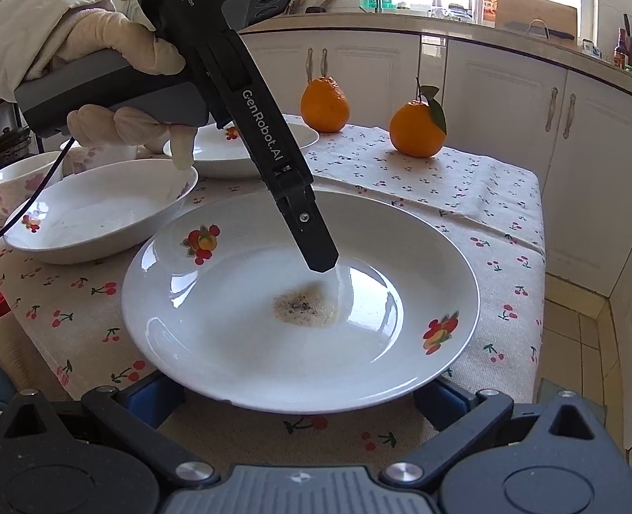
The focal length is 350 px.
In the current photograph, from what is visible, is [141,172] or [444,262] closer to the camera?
[444,262]

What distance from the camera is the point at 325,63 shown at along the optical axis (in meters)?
1.154

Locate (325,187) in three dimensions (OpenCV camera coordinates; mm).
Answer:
(10, -70, 355)

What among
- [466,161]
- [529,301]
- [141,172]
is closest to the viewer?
[529,301]

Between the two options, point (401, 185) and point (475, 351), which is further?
point (401, 185)

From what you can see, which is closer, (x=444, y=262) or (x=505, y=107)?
(x=444, y=262)

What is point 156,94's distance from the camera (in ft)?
0.553

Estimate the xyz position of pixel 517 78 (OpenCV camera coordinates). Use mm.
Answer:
(606, -546, 846)

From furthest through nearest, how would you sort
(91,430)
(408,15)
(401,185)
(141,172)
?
1. (408,15)
2. (401,185)
3. (141,172)
4. (91,430)

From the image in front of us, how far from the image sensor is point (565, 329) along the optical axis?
961 mm

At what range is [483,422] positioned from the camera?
7.1 cm

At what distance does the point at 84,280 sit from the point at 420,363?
0.714ft

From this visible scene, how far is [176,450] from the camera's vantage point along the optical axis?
0.058 meters

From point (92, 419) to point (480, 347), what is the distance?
0.591 feet

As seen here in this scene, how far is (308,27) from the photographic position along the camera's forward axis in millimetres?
1088

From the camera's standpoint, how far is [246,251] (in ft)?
0.764

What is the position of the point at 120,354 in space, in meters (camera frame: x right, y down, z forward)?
(-0.100, 0.049, 0.158)

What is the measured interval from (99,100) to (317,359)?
0.185 meters

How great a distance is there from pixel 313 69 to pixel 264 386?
50.68 inches

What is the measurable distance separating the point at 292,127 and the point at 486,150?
82.1 centimetres

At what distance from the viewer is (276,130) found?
143 mm

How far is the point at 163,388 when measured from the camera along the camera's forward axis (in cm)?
10.8

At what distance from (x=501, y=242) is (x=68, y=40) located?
0.353 metres
